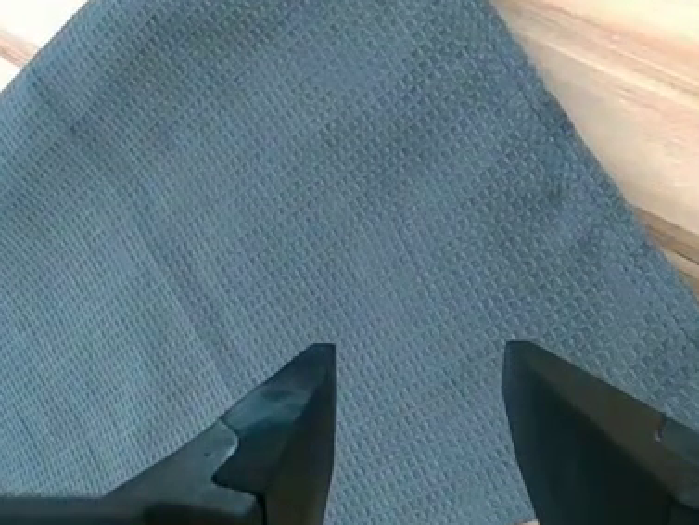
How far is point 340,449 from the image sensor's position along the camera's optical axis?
219 mm

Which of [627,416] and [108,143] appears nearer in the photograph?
[627,416]

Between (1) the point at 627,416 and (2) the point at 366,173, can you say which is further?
(2) the point at 366,173

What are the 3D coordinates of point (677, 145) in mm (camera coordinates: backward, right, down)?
(-181, 101, -36)

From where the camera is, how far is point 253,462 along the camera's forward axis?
6.3 centimetres

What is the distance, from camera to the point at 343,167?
0.215 metres

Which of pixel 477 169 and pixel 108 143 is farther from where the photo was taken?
pixel 108 143

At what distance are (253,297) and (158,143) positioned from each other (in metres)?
0.074

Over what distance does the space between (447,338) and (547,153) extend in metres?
0.069

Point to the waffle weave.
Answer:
(295, 219)

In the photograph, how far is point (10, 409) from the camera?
0.950 ft

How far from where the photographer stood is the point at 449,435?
0.205m

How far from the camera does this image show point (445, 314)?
0.203 metres

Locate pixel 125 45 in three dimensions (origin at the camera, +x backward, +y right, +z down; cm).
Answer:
(-23.6, -8.7, -8.5)

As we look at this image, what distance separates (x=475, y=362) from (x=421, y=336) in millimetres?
20

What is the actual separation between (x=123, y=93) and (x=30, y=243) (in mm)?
86

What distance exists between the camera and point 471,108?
0.641 ft

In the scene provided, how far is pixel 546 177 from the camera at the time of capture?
188mm
